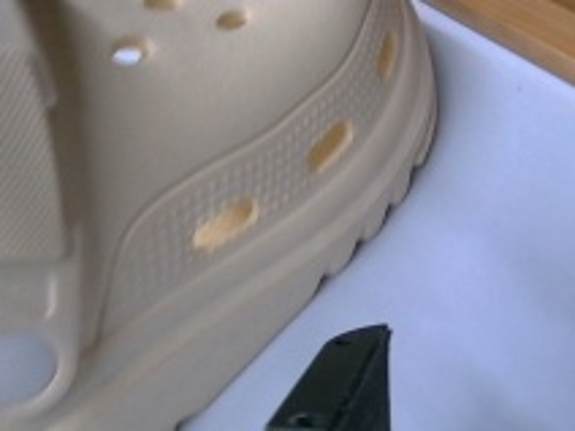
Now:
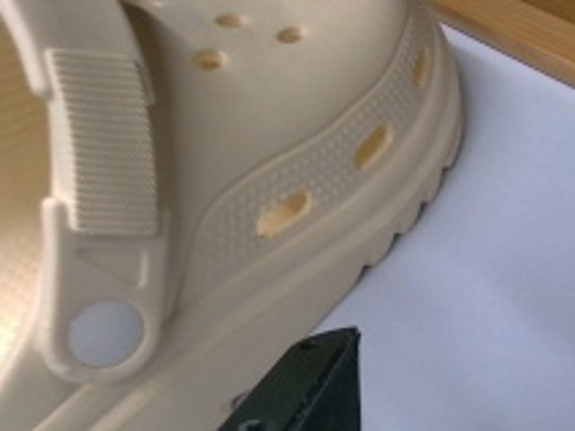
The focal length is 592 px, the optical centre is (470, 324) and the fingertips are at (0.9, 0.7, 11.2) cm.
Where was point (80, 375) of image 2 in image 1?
out of view
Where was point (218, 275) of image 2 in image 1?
[148, 295]
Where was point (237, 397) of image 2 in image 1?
[182, 420]
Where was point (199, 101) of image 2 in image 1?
[119, 99]
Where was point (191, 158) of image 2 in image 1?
[108, 166]
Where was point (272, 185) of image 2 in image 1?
[210, 194]
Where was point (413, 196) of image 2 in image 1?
[378, 198]
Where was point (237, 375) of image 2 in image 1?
[178, 400]
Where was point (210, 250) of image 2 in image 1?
[137, 269]
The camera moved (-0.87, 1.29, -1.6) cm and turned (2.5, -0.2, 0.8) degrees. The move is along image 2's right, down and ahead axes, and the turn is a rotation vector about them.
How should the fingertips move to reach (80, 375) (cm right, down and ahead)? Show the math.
Match in image 1: out of view, so can't triangulate
Estimated depth ~ 12.7 cm
Right of the camera = (x - centre x) * depth / focal length = (80 - 470) * 12.7 / 592 = -8.4 cm
Down from the camera = (y - centre y) * depth / focal length = (375 - 324) * 12.7 / 592 = 1.1 cm
Offset = (right, down, depth) - fingertips = (-8.4, 1.1, 12.7) - (0.9, 0.7, 11.2) = (-9.3, 0.4, 1.5) cm
Between the fingers? no
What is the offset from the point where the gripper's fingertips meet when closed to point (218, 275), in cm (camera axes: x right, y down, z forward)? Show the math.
Match in image 1: (148, 295)
Lens distortion: small
Corrected for the turn = (148, 295) rotated by (-2.5, 0.2, -0.8) degrees = (151, 325)
Disparity in x = 151 - 218 = -67 px
Pixels from centre = 151 - 470 = -319 px
Depth = (focal length * move right - pixels from centre * move ahead) / disparity = (592 * (-0.87) - (-319) * (-1.6)) / (-67) = (-515.04 - 510.4) / (-67) = -1025.44 / (-67) = 15.3 cm
Right of the camera = (x - centre x) * depth / focal length = (218 - 470) * 15.3 / 592 = -6.5 cm
Down from the camera = (y - centre y) * depth / focal length = (275 - 324) * 15.3 / 592 = -1.3 cm
Offset = (right, down, depth) - fingertips = (-6.5, -1.3, 15.3) - (0.9, 0.7, 11.2) = (-7.4, -2.0, 4.1) cm
Between the fingers? no
